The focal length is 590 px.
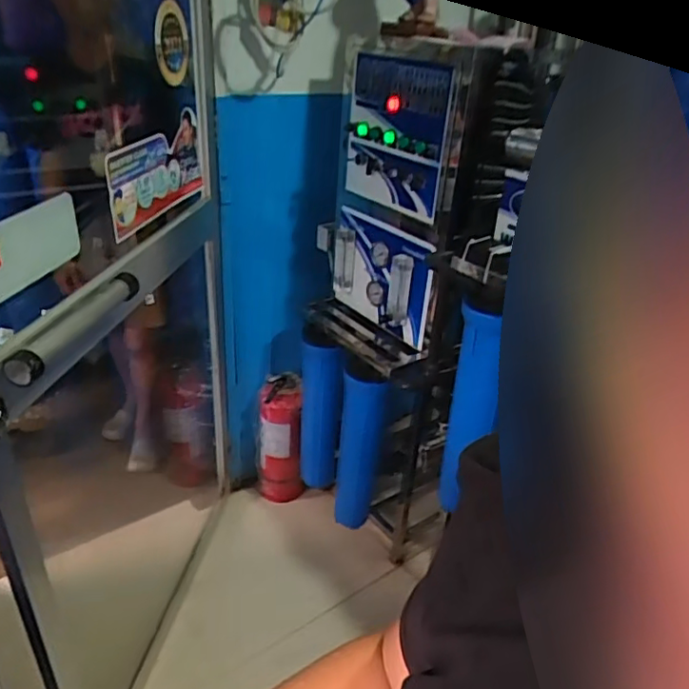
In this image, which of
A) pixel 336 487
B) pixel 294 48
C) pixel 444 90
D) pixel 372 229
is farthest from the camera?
pixel 336 487

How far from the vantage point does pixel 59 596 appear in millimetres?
1452

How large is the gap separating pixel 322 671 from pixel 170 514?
1.532 metres

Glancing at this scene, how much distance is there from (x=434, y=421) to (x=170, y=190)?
1161 millimetres

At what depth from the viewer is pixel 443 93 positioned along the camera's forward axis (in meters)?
1.173

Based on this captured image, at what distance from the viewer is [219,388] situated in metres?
1.723

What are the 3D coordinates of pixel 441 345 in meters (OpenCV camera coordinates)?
(0.233, 0.003, 1.426)

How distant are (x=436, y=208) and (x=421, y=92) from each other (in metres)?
0.245

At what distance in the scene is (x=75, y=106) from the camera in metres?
1.411

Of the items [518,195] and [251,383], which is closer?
[518,195]

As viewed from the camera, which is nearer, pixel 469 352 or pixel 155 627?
pixel 469 352

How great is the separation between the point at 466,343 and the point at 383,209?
0.438 meters

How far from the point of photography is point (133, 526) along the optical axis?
1737 mm

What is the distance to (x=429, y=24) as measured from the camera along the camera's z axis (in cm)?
132.5

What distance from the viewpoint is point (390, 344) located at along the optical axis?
4.878ft

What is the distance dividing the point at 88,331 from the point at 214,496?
1.129 metres

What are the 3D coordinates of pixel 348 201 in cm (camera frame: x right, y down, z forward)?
(1.1, -37.3, 153.9)

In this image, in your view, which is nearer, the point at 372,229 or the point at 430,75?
the point at 430,75

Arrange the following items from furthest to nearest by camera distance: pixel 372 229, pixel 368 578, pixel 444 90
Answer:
pixel 368 578
pixel 372 229
pixel 444 90

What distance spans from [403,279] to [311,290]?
0.394 metres

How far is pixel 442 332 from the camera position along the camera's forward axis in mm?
1401

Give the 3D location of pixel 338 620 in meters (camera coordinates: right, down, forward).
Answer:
(-0.017, 0.759, 1.627)

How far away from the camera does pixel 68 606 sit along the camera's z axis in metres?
1.438
